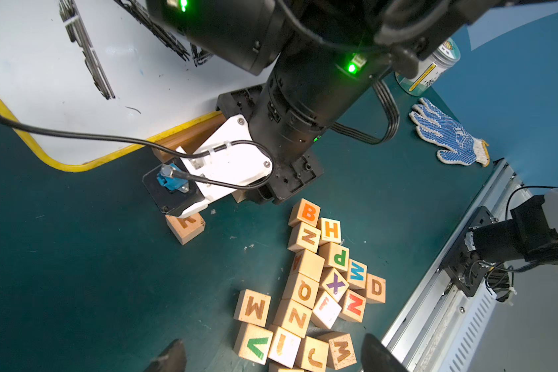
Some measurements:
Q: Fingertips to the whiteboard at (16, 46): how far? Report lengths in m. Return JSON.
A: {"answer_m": 0.217}
